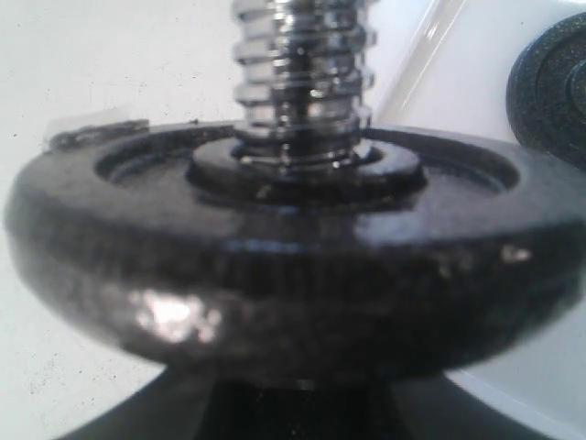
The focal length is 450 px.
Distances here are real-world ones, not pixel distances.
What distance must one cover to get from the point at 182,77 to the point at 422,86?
0.507 feet

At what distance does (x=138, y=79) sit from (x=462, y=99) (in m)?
0.21

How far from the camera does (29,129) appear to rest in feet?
1.07

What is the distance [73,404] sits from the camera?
22.7 cm

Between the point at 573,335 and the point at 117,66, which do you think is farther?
the point at 117,66

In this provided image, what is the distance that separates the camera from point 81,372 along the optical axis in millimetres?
234

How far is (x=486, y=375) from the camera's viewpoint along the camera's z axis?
0.614 ft

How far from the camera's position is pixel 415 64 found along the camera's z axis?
253 millimetres

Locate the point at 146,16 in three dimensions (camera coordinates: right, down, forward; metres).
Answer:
(-0.108, -0.138, 0.341)

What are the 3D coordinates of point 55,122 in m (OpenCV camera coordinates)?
(-0.166, -0.054, 0.321)

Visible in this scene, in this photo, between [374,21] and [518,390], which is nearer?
[518,390]

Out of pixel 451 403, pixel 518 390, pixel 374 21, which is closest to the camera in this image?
pixel 451 403

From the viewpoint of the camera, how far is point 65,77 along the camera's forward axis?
0.34 meters

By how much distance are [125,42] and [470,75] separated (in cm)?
24.1

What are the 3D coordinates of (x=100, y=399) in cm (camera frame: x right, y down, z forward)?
(-9.4, 9.8, 22.5)

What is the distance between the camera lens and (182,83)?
0.976ft

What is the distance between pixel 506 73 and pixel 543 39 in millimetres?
22

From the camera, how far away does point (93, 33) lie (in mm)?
352

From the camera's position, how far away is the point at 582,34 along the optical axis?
22.0cm

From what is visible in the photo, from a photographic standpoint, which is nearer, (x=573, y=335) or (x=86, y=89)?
(x=573, y=335)

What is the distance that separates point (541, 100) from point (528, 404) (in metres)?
0.14

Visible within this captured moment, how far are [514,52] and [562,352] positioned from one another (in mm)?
149

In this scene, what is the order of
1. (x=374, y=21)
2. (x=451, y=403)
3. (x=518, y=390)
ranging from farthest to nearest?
(x=374, y=21)
(x=518, y=390)
(x=451, y=403)
